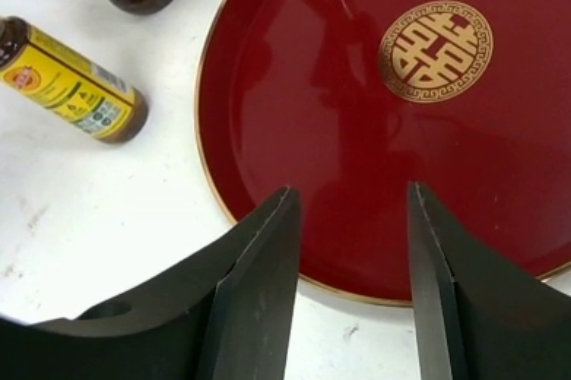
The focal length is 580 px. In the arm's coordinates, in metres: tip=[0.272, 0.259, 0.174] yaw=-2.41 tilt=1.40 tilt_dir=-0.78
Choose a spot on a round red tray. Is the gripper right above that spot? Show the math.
Round red tray: pixel (491, 22)
Going straight down, the gripper lands at: (477, 311)
Offset right in the image ≈ 0.026 m
Offset up in the image ≈ 0.159 m
Image right, in the arm's axes = (cos(yaw), sin(yaw)) = (cos(-2.41), sin(-2.41)) = (-0.744, -0.668)
Image up, in the arm's axes = (-sin(yaw), cos(yaw)) = (0.668, -0.744)
Move = offset right · image right + offset up · image up = 0.026 · (-0.744, -0.668) + 0.159 · (0.668, -0.744) = (0.087, -0.136) m
Goal = tip + move = (0.272, 0.259) + (0.087, -0.136) = (0.359, 0.123) m
Length of the move = √(0.087² + (-0.136)²) = 0.161 m
Lined up (within 0.02 m)? 0.161 ≥ 0.02, so no
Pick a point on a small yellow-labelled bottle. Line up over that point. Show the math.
Small yellow-labelled bottle: pixel (10, 48)
Going straight down, the gripper lands at: (477, 311)
Offset right in the image ≈ -0.229 m
Offset up in the image ≈ 0.141 m
Image right, in the arm's axes = (cos(yaw), sin(yaw)) = (cos(-2.41), sin(-2.41)) = (-0.744, -0.668)
Image up, in the arm's axes = (-sin(yaw), cos(yaw)) = (0.668, -0.744)
Move = offset right · image right + offset up · image up = -0.229 · (-0.744, -0.668) + 0.141 · (0.668, -0.744) = (0.265, 0.048) m
Goal = tip + move = (0.272, 0.259) + (0.265, 0.048) = (0.537, 0.307) m
Length of the move = √(0.265² + 0.048²) = 0.269 m
Lined up before moving (within 0.02 m)? 0.269 ≥ 0.02, so no
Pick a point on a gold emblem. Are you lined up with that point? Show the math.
Gold emblem: pixel (435, 51)
Going straight down, the gripper lands at: (477, 311)
Offset right in the image ≈ -0.008 m
Offset up in the image ≈ 0.147 m
Image right, in the arm's axes = (cos(yaw), sin(yaw)) = (cos(-2.41), sin(-2.41)) = (-0.744, -0.668)
Image up, in the arm's axes = (-sin(yaw), cos(yaw)) = (0.668, -0.744)
Move = offset right · image right + offset up · image up = -0.008 · (-0.744, -0.668) + 0.147 · (0.668, -0.744) = (0.104, -0.104) m
Goal = tip + move = (0.272, 0.259) + (0.104, -0.104) = (0.376, 0.155) m
Length of the move = √(0.104² + (-0.104)²) = 0.147 m
Lined up (within 0.02 m)? 0.147 ≥ 0.02, so no
